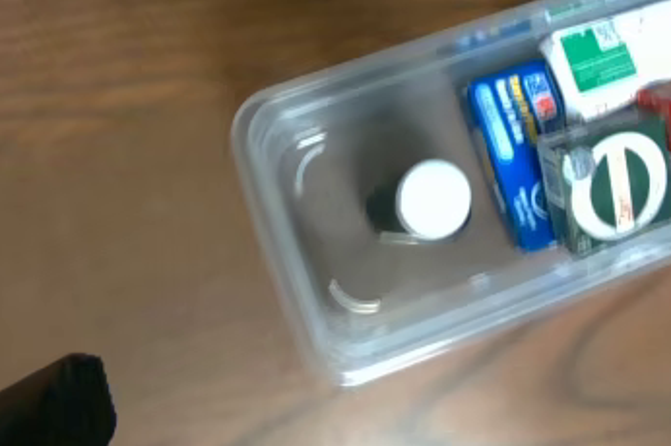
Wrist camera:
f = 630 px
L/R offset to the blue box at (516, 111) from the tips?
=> right by 7.0 centimetres
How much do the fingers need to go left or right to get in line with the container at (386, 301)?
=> left by 0.4 centimetres
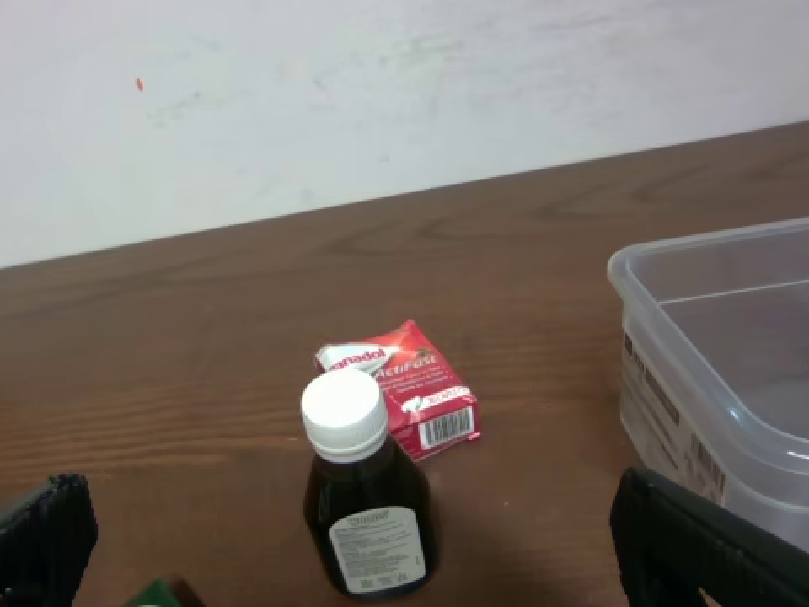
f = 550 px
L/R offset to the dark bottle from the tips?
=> right by 1.1 centimetres
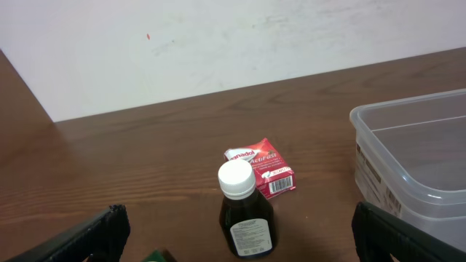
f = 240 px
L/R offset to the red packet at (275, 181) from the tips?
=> right by 5.1 centimetres
